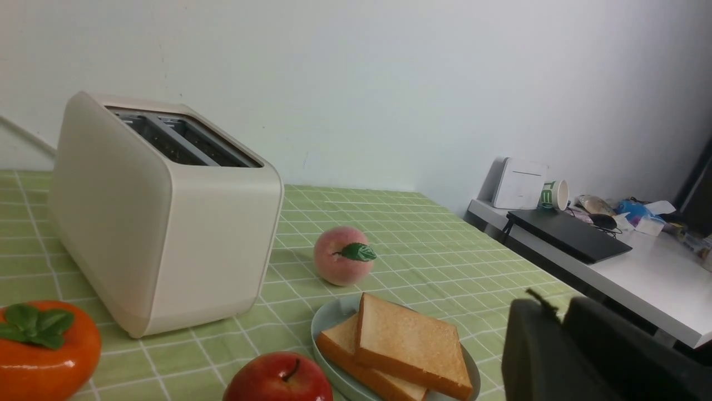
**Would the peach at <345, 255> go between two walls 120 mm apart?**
yes

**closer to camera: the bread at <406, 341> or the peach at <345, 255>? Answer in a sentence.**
Pretty sure it's the bread.

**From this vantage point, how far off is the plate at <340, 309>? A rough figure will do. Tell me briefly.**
580 mm or so.

